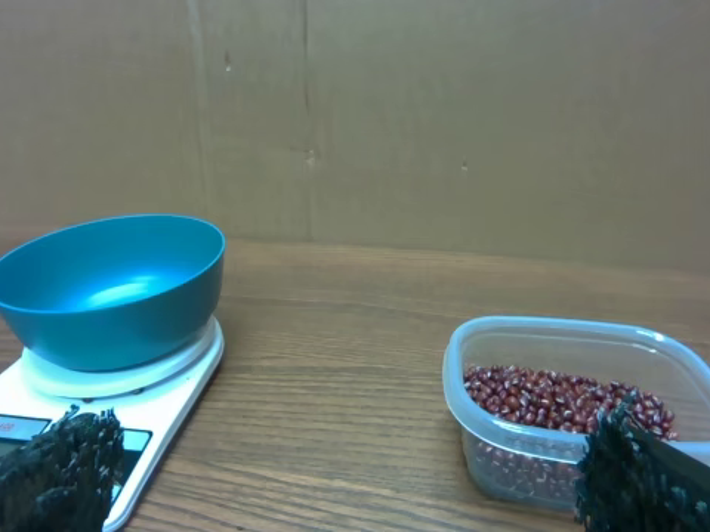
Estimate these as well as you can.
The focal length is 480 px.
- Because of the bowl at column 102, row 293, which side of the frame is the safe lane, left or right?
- right
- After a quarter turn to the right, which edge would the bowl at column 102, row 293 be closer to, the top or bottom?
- top
